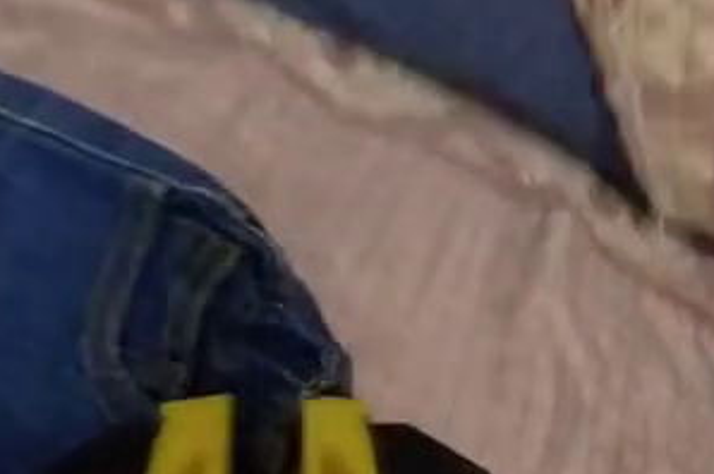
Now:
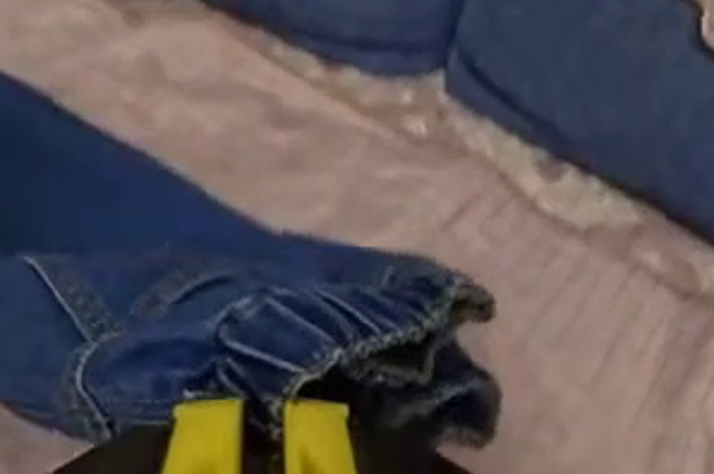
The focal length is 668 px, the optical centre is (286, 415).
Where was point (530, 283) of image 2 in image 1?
[329, 188]
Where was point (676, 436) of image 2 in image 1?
[520, 354]
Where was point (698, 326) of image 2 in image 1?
[528, 226]
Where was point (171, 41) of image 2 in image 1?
out of view
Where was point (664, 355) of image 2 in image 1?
[494, 261]
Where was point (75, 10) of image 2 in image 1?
out of view
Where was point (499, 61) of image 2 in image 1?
out of view
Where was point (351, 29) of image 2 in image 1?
out of view
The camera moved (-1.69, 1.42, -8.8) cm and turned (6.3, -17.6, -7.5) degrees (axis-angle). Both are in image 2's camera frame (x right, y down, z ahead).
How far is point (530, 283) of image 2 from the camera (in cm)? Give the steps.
Same point in image 1: (329, 188)
Lens distortion: too large to triangulate
Estimated depth ≈ 47.5 cm
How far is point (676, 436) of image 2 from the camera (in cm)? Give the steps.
Same point in image 1: (520, 354)
Lens distortion: too large to triangulate
Estimated depth ≈ 41.0 cm
